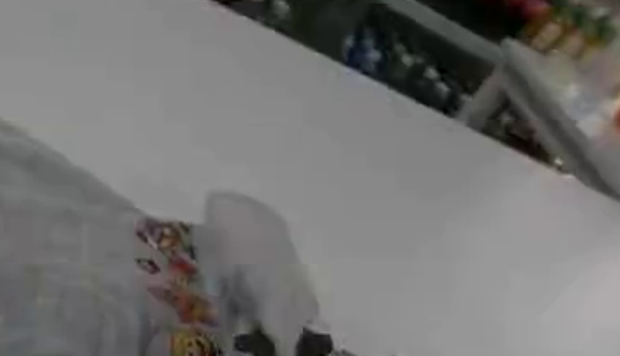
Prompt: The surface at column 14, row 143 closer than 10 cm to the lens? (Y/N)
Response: N

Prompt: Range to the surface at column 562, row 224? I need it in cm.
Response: 62.4 cm

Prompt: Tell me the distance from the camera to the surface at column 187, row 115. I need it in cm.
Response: 38.0 cm

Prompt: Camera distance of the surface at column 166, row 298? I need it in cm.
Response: 23.5 cm

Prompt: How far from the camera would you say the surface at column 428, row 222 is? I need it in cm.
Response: 46.0 cm

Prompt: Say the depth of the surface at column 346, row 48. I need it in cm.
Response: 142.0 cm

